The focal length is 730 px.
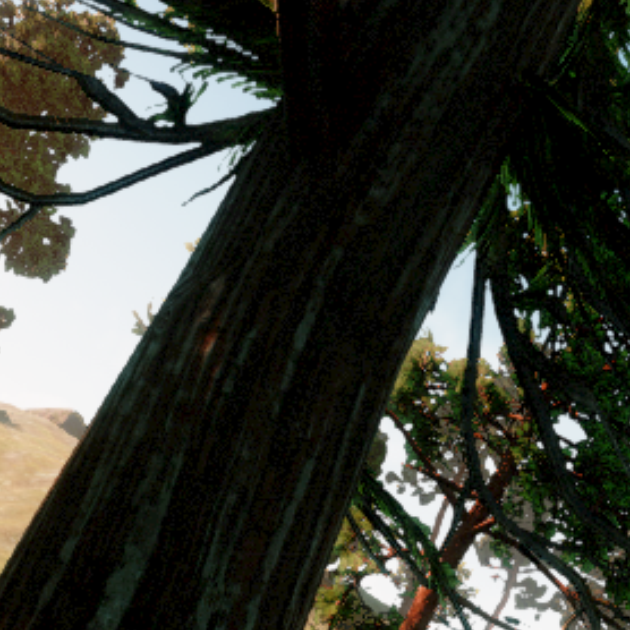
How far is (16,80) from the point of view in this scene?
4477 centimetres

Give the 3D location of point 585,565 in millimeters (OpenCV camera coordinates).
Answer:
(5600, 5303, 14894)

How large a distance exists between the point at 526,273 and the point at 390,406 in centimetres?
413

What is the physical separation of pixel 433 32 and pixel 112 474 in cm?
277

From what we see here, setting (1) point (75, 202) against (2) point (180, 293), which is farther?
(1) point (75, 202)

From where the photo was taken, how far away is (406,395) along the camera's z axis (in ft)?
53.3

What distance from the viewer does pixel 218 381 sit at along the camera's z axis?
3.02 metres

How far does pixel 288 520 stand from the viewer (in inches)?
114

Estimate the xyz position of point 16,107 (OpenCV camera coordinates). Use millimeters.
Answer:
(-20393, -13541, 50766)

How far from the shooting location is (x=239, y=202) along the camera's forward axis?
12.6ft

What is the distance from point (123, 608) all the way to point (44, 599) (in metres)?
0.33

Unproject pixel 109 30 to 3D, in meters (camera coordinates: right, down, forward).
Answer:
(-13.23, -17.41, 48.74)

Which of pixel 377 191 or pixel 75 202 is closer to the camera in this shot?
pixel 377 191

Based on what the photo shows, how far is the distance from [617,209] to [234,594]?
14479 mm

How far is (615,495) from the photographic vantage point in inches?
562

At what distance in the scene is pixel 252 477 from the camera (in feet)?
9.42

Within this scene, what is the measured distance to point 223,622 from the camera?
2.64 metres

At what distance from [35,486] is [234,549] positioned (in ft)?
188

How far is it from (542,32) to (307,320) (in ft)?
8.27

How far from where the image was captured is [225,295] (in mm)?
3285
